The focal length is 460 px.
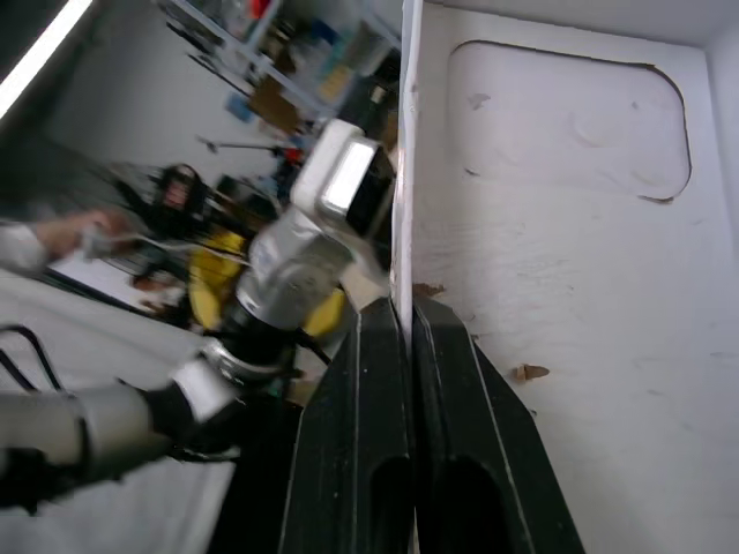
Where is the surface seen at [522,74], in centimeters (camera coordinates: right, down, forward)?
(5.4, -6.9, 15.5)

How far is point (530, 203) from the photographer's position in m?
0.140

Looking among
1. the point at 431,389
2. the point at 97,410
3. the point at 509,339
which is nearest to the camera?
the point at 431,389

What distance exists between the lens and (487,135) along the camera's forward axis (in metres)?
0.145

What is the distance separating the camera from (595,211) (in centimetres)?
14.3

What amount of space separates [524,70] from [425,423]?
13.7 cm

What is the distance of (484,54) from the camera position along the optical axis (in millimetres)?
156

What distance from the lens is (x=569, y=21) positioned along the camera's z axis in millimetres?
163

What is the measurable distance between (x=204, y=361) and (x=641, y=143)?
303mm

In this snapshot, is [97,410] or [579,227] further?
[97,410]

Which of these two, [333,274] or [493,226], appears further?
[333,274]

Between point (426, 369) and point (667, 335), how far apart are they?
3.86 inches

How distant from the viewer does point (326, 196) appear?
18.1 cm

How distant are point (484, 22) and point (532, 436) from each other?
14.8cm

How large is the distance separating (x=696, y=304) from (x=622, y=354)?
0.107 feet

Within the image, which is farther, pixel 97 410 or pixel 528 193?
pixel 97 410

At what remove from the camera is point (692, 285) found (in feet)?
0.450

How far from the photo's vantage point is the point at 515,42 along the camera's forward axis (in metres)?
0.158

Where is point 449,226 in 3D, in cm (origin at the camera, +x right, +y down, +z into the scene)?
(2.5, -1.4, 13.1)

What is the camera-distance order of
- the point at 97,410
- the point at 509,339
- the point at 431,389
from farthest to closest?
the point at 97,410 → the point at 509,339 → the point at 431,389

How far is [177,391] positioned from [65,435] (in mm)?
74

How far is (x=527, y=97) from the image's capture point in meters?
0.152

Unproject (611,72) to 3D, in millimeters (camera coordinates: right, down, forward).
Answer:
(90, -74, 163)
